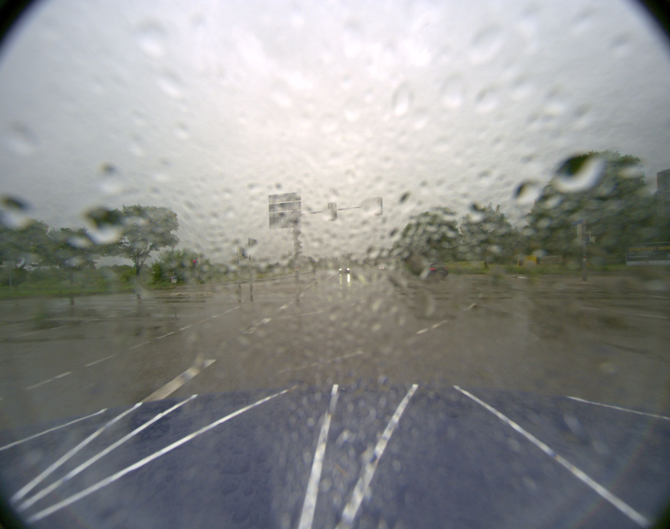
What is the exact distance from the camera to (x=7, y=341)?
6084 millimetres

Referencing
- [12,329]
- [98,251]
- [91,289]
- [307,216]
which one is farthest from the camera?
[98,251]

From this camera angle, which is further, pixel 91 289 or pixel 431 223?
pixel 431 223

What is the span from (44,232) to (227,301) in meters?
36.8

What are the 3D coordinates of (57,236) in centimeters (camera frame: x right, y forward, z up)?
(-3084, 2603, 332)

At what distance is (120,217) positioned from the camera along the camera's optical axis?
24608mm

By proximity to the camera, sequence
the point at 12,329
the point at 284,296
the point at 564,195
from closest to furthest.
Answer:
the point at 12,329, the point at 284,296, the point at 564,195

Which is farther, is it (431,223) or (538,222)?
(431,223)

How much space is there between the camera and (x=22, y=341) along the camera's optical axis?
6.07m

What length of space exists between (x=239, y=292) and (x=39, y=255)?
27.4 metres

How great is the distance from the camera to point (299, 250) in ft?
55.3

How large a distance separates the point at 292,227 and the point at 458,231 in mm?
33022

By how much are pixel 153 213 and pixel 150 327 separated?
26.1 metres

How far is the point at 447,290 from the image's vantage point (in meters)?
13.0

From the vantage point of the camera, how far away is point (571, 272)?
22022 millimetres

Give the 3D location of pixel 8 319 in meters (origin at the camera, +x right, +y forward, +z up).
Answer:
(-12.77, 9.17, -2.06)

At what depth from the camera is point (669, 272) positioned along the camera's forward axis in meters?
19.3

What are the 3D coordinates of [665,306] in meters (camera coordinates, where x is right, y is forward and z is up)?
(10.53, 7.51, -1.27)

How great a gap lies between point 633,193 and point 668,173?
11694 millimetres

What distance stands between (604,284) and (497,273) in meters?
13.2

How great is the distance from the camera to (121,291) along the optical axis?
71.2 ft

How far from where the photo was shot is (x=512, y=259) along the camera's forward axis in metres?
66.3

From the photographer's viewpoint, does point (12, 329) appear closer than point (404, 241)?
Yes
